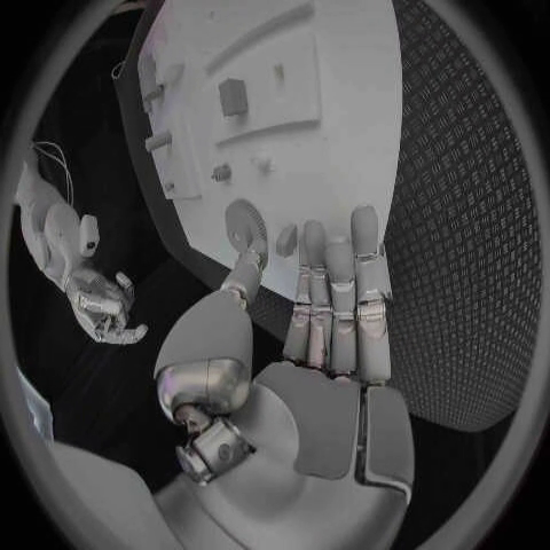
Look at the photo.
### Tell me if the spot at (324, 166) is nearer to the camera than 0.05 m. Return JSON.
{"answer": false}

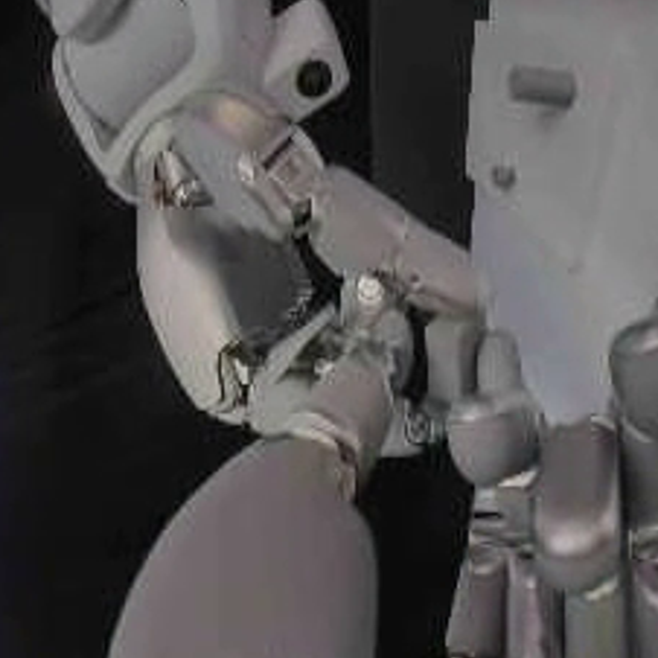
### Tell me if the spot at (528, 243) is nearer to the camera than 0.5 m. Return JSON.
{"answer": true}

